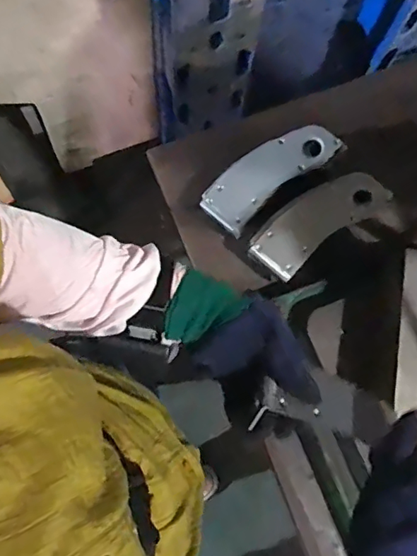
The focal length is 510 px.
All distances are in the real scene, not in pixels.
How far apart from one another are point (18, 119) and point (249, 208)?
1.059 meters

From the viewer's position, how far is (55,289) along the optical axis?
405mm

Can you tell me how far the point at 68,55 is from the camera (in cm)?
94.7

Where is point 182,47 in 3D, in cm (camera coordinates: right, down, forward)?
(-4.1, -36.7, 79.7)

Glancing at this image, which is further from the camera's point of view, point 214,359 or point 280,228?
point 280,228

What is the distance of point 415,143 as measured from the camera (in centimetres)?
76.8

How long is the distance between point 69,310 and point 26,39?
26.14 inches

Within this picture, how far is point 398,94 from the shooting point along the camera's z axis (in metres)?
0.736

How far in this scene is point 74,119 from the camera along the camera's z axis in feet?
3.658

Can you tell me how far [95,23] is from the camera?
2.980 feet

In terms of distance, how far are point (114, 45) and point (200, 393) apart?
81.8 centimetres

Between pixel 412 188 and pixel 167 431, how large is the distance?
22.17 inches

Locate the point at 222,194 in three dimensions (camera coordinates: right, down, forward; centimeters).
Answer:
(1.7, -10.5, 62.8)

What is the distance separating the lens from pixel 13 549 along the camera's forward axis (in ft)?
0.705

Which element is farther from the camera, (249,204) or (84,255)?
(249,204)

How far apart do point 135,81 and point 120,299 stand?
0.803 meters

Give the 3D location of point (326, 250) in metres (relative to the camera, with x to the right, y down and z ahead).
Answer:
(0.148, -0.034, 0.635)

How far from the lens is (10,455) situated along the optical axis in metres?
0.234

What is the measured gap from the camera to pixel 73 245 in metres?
0.392

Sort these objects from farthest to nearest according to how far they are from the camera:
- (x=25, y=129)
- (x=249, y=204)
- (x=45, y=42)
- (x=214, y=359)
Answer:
(x=25, y=129)
(x=45, y=42)
(x=249, y=204)
(x=214, y=359)

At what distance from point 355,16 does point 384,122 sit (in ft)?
1.273

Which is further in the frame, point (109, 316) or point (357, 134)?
point (357, 134)

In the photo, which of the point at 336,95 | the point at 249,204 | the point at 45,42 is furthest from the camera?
the point at 45,42
